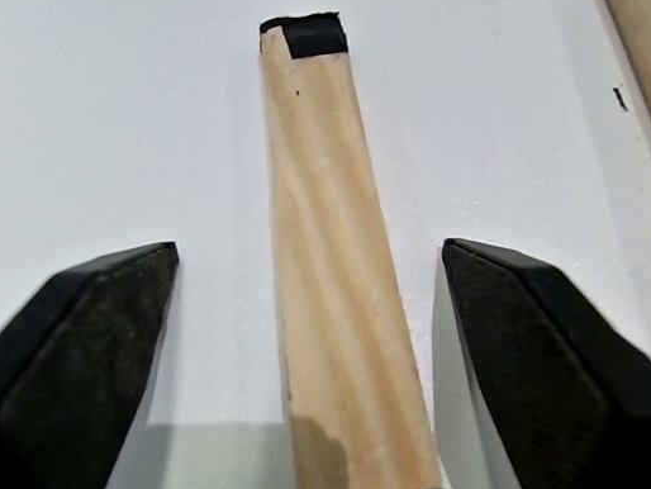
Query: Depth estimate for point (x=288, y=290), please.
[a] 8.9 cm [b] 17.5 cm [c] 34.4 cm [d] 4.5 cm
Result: [a]
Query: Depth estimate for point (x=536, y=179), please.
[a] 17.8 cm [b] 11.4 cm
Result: [b]
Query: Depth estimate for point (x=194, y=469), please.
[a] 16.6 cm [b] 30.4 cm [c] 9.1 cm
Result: [c]
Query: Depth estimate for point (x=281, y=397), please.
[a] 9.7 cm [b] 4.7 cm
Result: [a]
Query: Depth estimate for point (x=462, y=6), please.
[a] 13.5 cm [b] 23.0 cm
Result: [a]
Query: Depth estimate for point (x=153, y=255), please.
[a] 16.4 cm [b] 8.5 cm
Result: [b]
